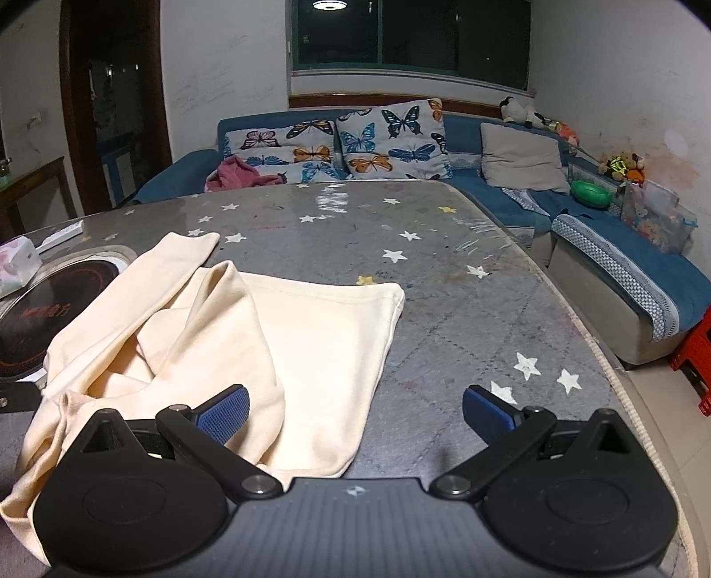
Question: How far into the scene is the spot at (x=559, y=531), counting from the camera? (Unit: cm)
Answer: 3.6 centimetres.

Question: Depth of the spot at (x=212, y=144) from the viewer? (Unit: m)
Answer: 1.703 metres.

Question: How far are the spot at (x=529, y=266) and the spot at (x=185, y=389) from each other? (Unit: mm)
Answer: 346 millimetres.

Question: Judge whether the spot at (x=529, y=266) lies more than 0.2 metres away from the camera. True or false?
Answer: True.

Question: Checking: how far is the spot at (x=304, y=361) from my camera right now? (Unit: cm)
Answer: 21.6 centimetres.

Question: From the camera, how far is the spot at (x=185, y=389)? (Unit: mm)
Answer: 175 millimetres.

